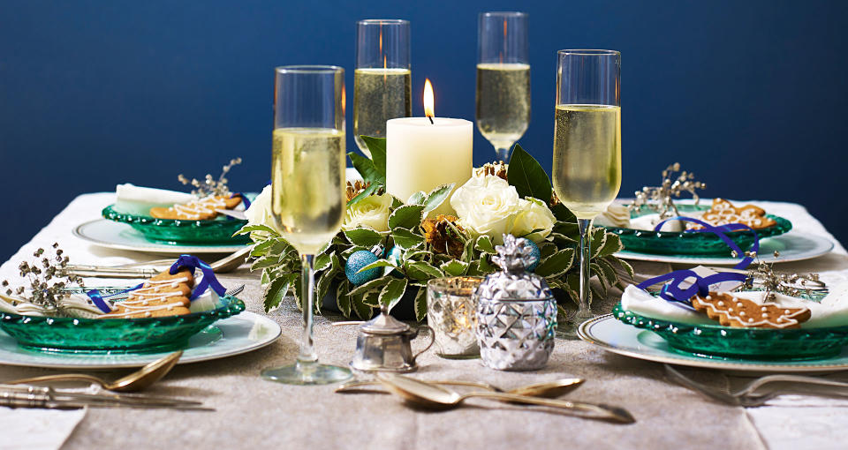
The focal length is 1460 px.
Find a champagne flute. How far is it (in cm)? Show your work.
Position in the image: (309, 190)
Endpoints: (306, 383), (309, 65)
Span in pixels = sqrt((309 - 306)^2 + (383 - 65)^2) = 318 px
Actual span: about 23.8 cm
Distance from the camera = focal length * actual span / span in pixels = 1460 * 23.8 / 318 = 109.3 cm
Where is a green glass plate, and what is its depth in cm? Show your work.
Position in the image: (691, 238)
Endpoints: (609, 231), (791, 228)
Span in pixels = sqrt((791 - 609)^2 + (231 - 228)^2) = 182 px
Actual span: about 19.0 cm
Distance from the camera = focal length * actual span / span in pixels = 1460 * 19.0 / 182 = 152.4 cm
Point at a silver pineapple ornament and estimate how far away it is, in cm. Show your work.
Position in the image: (515, 312)
Endpoints: (510, 235), (517, 369)
Span in pixels = sqrt((517 - 510)^2 + (369 - 235)^2) = 134 px
Actual span: about 10.4 cm
Distance from the camera = focal length * actual span / span in pixels = 1460 * 10.4 / 134 = 113.3 cm
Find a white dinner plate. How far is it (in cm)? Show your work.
Position in the image: (766, 252)
Endpoints: (617, 256), (831, 245)
Span in pixels = sqrt((831 - 617)^2 + (256 - 245)^2) = 214 px
Actual span: about 23.2 cm
Distance from the camera = focal length * actual span / span in pixels = 1460 * 23.2 / 214 = 158.3 cm
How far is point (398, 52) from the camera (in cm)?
150.6
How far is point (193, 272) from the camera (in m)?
1.240
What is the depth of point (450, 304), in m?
1.171
